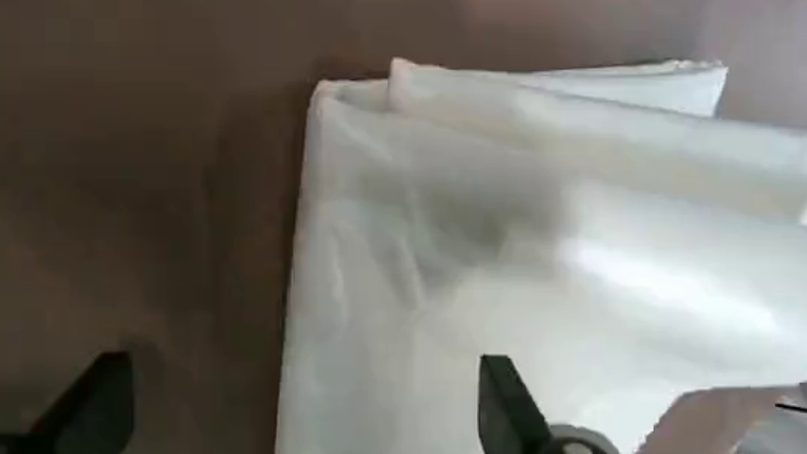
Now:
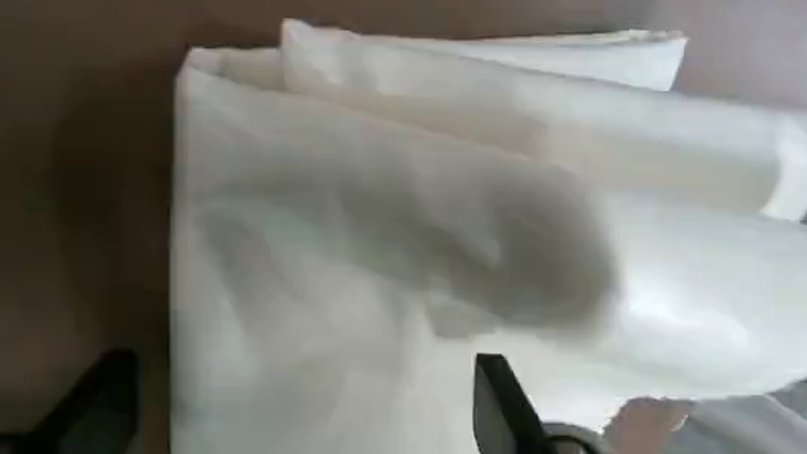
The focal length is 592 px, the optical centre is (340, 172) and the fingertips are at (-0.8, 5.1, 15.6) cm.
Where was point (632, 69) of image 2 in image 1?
[677, 95]
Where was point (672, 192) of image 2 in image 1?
[710, 198]
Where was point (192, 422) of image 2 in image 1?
[299, 386]
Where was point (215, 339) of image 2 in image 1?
[324, 318]
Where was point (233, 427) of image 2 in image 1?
[334, 390]
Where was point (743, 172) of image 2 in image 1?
[774, 185]
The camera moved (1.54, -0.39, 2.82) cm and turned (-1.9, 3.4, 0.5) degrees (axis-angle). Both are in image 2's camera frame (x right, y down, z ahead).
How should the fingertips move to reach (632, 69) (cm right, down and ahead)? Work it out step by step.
In image 1: (677, 95)
Lens distortion: small
With the camera's turn undone = (677, 95) rotated by (1.9, -3.4, -0.5) degrees = (633, 75)
Disparity in y = 75 - 69 = 6 px, too small to triangulate
Estimated depth ≈ 19.9 cm
Right of the camera = (x - centre x) * depth / focal length = (632 - 340) * 19.9 / 592 = 9.8 cm
Down from the camera = (y - centre y) * depth / focal length = (69 - 172) * 19.9 / 592 = -3.5 cm
Offset = (right, down, depth) - fingertips = (9.8, -3.5, 19.9) - (-0.8, 5.1, 15.6) = (10.6, -8.6, 4.3) cm
Between the fingers? no
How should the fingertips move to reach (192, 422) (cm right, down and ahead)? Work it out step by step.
In image 1: (299, 386)
Lens distortion: small
With the camera's turn undone = (299, 386) rotated by (1.9, -3.4, -0.5) degrees = (266, 366)
Disparity in x = 266 - 192 = 74 px
Pixels from centre = 266 - 340 = -74 px
Depth = (focal length * move right - pixels from centre * move ahead) / disparity = (592 * 1.54 - (-74) * 2.82) / 74 = (911.68 - (-208.68)) / 74 = 1120.36 / 74 = 15.1 cm
Right of the camera = (x - centre x) * depth / focal length = (192 - 340) * 15.1 / 592 = -3.8 cm
Down from the camera = (y - centre y) * depth / focal length = (422 - 172) * 15.1 / 592 = 6.4 cm
Offset = (right, down, depth) - fingertips = (-3.8, 6.4, 15.1) - (-0.8, 5.1, 15.6) = (-3.0, 1.3, -0.5) cm
Between the fingers? maybe
